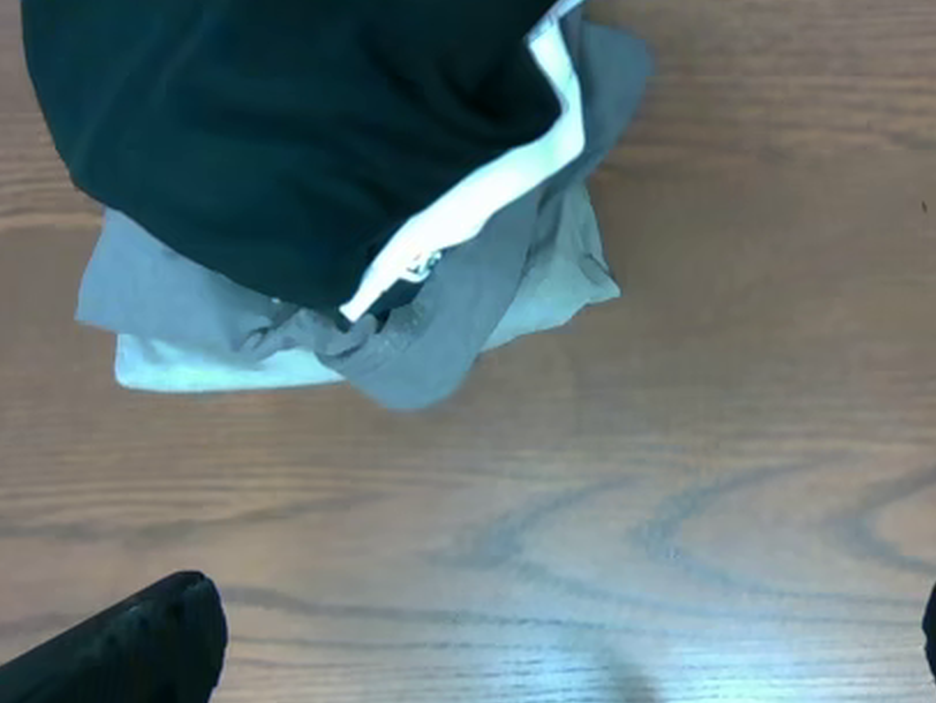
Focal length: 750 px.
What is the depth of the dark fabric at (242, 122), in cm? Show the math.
Real size ≈ 20.9 cm
Edges: (49, 122), (552, 122)
Apparent size = 552 − 49 = 503 px
Distance = focal length × real size / apparent size = 750 × 20.9 / 503 = 31.2 cm
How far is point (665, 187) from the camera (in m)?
0.458
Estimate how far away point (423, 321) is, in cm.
38.1
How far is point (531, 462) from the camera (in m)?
0.439
